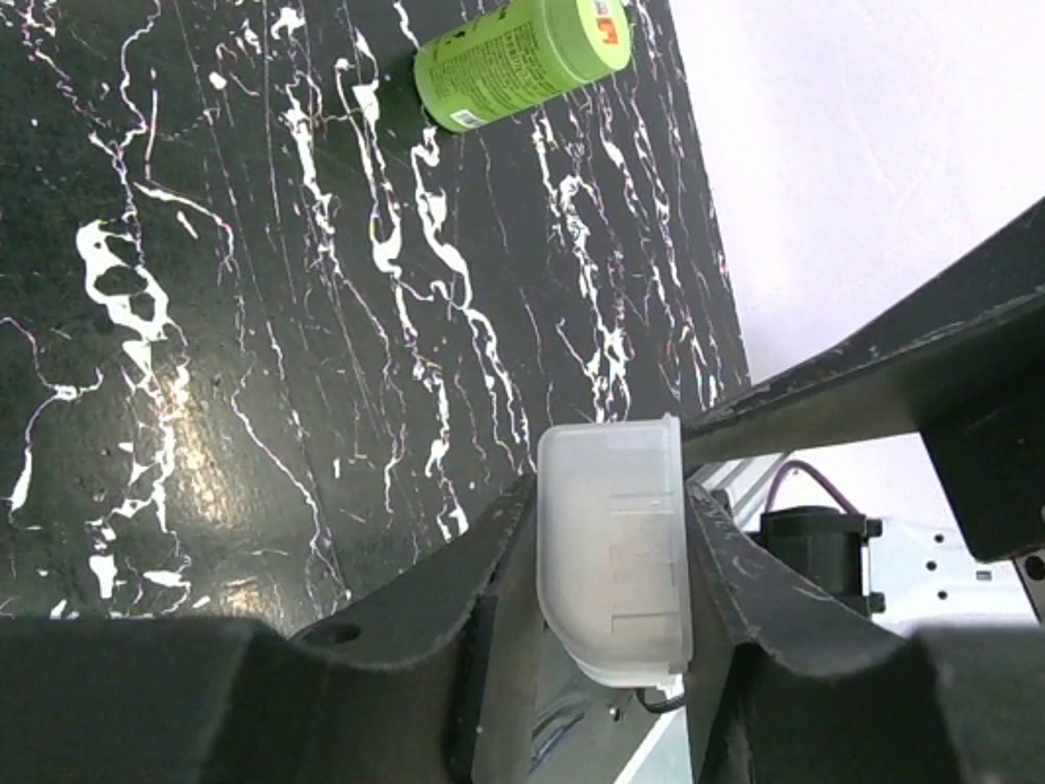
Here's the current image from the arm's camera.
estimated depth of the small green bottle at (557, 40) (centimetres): 35.8
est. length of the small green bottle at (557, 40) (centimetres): 11.4
